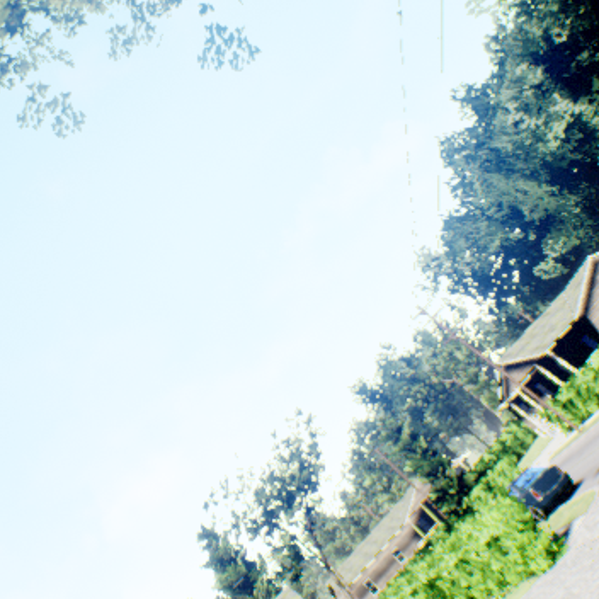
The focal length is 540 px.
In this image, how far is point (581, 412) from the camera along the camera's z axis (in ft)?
137

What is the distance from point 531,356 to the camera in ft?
158

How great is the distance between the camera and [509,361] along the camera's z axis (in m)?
50.8

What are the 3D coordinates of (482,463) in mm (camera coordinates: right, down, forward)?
(18854, 16863, 67857)

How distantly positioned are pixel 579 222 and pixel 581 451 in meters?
54.0

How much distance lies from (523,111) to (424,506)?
5009cm

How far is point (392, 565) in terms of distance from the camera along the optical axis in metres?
75.1

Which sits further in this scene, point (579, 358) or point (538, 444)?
point (538, 444)

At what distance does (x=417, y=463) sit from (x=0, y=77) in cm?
5736

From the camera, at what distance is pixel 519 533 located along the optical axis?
1918 cm

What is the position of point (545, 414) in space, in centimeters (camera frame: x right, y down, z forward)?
(1711, 759, 4535)

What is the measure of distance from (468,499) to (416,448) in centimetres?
638

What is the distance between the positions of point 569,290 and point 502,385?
1031 centimetres

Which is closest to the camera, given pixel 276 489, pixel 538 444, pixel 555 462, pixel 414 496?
pixel 555 462

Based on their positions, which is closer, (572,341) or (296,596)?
(296,596)

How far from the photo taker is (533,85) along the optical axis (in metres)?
59.2

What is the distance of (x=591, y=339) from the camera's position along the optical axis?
50800 millimetres

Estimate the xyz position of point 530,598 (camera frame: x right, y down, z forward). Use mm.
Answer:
(5893, 7767, 17637)

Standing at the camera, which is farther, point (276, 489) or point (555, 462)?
point (276, 489)

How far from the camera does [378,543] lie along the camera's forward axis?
76.4 metres

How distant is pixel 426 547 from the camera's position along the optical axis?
213 ft

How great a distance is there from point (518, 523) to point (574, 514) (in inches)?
137

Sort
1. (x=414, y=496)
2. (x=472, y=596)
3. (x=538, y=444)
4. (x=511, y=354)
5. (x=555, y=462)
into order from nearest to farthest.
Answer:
(x=472, y=596) → (x=555, y=462) → (x=511, y=354) → (x=538, y=444) → (x=414, y=496)
